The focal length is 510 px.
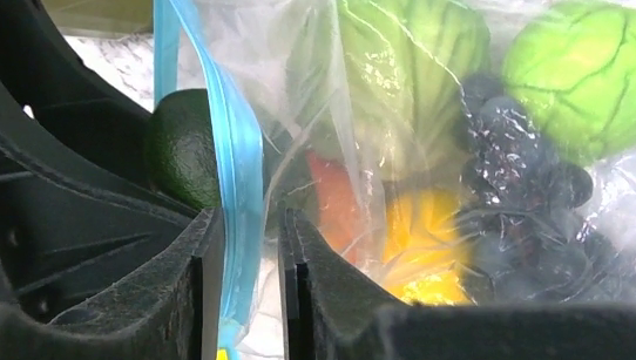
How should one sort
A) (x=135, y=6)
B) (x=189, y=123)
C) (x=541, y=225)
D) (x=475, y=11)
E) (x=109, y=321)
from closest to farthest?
(x=109, y=321) → (x=189, y=123) → (x=541, y=225) → (x=475, y=11) → (x=135, y=6)

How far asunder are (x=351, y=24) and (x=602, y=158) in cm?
11.7

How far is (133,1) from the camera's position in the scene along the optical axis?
324 mm

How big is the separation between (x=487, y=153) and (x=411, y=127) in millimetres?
34

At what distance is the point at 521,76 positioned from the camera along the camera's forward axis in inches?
8.14

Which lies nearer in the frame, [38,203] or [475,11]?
[38,203]

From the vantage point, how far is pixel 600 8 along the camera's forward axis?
20.4 cm

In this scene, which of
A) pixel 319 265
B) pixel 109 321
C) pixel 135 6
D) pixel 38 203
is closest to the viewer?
pixel 109 321

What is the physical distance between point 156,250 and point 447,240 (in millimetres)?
124

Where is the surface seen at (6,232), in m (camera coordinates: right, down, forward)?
(-0.096, 0.016, 0.149)

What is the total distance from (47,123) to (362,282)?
17.0 cm

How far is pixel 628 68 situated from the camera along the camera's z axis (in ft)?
0.65

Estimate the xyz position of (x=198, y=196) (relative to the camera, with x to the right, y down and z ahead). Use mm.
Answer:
(-44, 6, 184)

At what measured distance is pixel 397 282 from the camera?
0.24 metres

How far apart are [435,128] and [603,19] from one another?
0.245ft

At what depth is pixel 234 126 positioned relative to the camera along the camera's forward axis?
0.16m

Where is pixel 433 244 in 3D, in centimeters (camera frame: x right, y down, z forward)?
(5.0, 2.8, 23.1)

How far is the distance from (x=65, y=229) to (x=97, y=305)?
9.7cm

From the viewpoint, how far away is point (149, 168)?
0.19 meters

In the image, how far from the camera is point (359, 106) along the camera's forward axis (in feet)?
0.76

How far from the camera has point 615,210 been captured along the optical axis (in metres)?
0.23

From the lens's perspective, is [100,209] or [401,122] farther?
[401,122]

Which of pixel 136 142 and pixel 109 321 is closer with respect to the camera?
pixel 109 321
